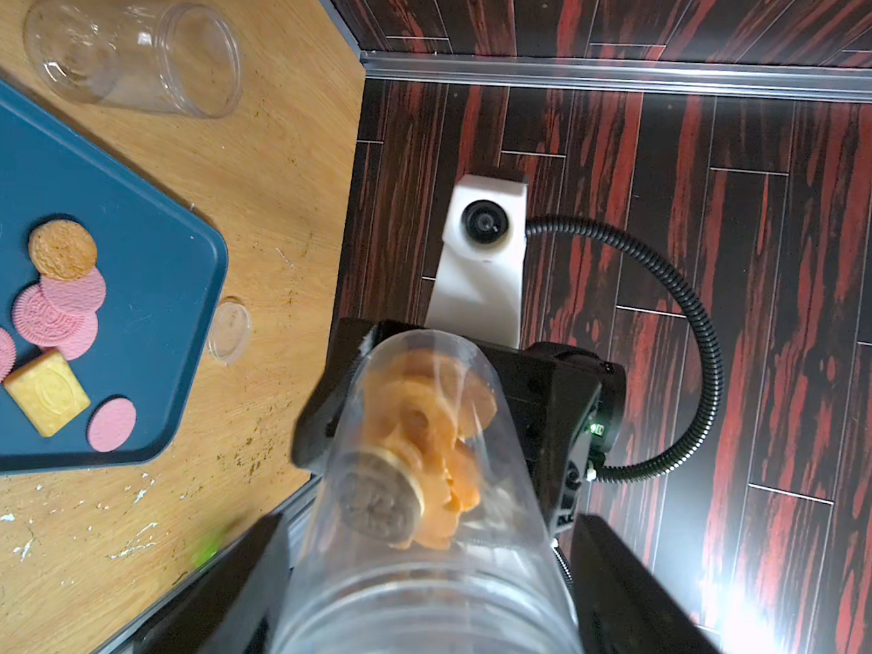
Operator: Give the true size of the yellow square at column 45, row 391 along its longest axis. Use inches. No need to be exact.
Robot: 2
